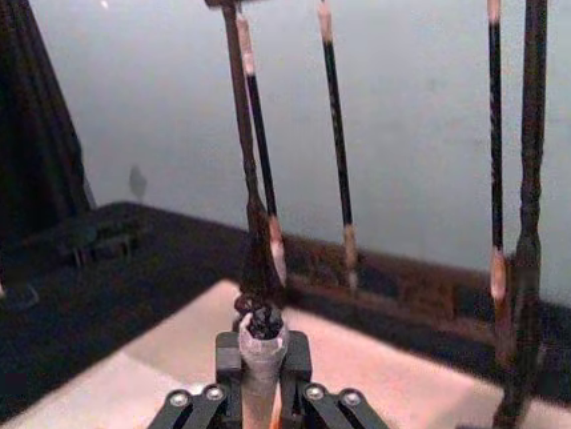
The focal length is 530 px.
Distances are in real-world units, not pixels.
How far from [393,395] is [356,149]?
0.939ft

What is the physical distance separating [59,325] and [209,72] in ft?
1.306

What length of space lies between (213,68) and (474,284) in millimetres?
478

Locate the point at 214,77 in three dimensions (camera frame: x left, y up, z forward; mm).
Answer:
(101, 196, 736)

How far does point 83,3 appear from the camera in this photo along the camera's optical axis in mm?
870

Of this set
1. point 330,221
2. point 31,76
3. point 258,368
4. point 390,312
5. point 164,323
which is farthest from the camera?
point 31,76

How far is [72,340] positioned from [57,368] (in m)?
0.049

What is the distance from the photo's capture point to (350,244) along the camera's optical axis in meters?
0.462

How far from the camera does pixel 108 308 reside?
65.6 cm

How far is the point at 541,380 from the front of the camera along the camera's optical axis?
1.483 ft

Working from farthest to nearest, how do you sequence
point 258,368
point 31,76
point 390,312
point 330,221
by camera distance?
point 31,76, point 330,221, point 390,312, point 258,368

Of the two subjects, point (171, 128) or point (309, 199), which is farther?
point (171, 128)

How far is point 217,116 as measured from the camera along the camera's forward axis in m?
0.767

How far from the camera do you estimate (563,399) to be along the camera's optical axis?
43.0cm

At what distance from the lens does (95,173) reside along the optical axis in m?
1.089

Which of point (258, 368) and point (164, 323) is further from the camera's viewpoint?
point (164, 323)

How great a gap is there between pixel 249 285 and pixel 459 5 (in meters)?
0.338

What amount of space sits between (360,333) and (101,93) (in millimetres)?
681

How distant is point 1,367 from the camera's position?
0.571 meters

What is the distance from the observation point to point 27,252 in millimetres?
493

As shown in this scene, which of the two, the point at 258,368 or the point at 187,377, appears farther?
the point at 187,377

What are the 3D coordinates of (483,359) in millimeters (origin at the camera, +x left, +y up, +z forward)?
(-172, -126, 483)

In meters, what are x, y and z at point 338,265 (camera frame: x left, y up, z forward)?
(-0.048, -0.047, 0.494)
